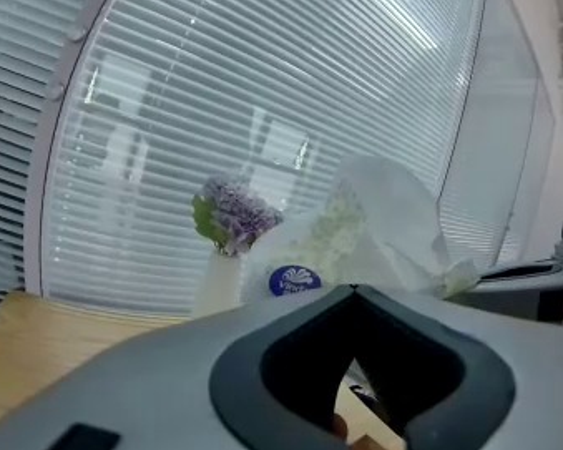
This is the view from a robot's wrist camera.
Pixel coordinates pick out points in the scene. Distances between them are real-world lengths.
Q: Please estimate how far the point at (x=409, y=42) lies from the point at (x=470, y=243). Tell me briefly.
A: Just about 0.973 m.
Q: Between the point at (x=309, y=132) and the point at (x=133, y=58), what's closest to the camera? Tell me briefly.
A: The point at (x=133, y=58).
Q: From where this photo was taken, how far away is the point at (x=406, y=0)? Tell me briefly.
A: Close to 0.443 m.
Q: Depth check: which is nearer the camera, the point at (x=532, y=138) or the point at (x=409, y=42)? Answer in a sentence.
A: That's the point at (x=409, y=42).
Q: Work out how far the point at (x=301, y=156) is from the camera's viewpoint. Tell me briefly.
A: About 0.520 m from the camera.
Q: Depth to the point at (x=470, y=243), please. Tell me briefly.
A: Maybe 0.992 m.
